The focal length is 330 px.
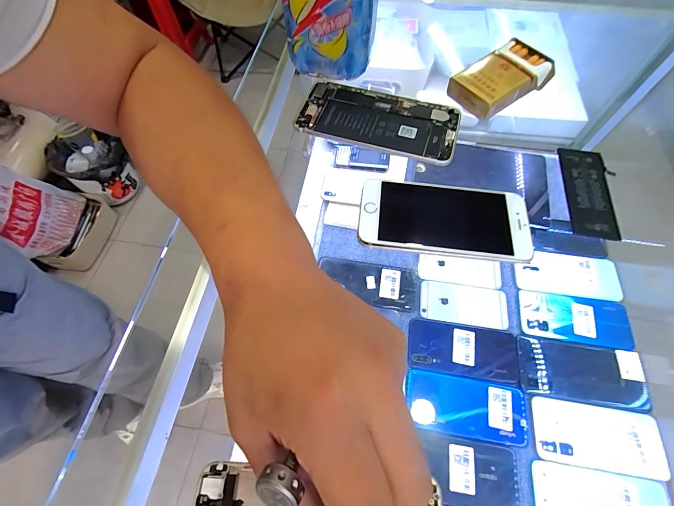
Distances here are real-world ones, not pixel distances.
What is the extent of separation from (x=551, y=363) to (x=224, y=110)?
537 mm

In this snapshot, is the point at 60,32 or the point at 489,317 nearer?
the point at 60,32

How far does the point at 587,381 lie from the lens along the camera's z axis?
470 mm

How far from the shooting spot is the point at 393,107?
0.34 meters

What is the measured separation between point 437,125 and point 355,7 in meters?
0.13

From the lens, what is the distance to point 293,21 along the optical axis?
1.012 feet

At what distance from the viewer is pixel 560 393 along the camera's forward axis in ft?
1.52

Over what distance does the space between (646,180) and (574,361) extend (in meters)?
0.37

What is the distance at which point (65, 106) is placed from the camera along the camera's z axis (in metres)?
0.24

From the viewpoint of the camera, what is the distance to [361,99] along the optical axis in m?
0.34

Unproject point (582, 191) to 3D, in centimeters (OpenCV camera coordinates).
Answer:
(21.3, -5.3, 28.5)

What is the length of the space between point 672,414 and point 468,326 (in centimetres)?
27.4

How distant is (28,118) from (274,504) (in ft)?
5.50

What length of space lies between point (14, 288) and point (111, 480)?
710 mm

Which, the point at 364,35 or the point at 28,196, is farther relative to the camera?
the point at 28,196

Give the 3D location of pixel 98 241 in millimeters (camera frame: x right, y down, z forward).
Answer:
(-923, -48, 1262)

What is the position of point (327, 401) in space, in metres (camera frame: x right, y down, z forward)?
(-0.004, 0.053, 0.117)

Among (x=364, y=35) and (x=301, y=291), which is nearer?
(x=301, y=291)

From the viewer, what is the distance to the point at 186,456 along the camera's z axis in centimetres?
98.7

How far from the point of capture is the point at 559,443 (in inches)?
16.99

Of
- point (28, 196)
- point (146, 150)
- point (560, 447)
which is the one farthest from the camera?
point (28, 196)

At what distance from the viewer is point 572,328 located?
0.50 meters

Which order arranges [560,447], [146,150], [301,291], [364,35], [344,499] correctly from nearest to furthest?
[344,499], [301,291], [146,150], [364,35], [560,447]
